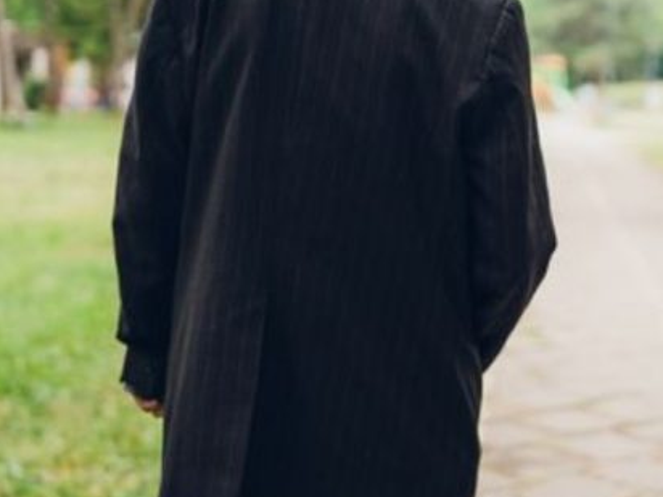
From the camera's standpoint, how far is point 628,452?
5781 mm

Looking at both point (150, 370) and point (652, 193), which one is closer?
point (150, 370)

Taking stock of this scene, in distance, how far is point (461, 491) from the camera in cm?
248

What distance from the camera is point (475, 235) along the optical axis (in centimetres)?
244

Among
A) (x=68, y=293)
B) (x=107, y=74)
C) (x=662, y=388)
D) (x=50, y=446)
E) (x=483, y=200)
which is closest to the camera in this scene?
(x=483, y=200)

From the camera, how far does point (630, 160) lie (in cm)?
2910

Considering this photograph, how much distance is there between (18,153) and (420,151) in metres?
25.4

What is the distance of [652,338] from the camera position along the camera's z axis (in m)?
8.43

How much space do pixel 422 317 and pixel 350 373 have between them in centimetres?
14

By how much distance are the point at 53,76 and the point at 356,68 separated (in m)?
53.8

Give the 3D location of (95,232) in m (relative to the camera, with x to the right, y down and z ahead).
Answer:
(-2.11, -0.15, 14.06)

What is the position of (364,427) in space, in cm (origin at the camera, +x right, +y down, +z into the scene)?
(5, 28, 242)

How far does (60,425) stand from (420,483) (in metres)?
3.96

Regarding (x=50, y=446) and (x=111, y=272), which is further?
(x=111, y=272)

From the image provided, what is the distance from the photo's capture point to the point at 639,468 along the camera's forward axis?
5531 mm

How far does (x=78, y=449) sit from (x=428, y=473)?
3536mm

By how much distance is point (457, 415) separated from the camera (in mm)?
2465

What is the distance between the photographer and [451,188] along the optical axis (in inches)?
94.9

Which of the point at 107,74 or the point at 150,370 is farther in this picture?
the point at 107,74

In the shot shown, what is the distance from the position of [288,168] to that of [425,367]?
0.38 metres

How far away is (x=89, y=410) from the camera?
21.3 ft

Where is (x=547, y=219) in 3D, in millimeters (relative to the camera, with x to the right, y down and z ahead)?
(358, -47, 2503)

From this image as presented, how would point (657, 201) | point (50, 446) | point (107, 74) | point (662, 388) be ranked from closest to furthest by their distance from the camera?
point (50, 446) < point (662, 388) < point (657, 201) < point (107, 74)
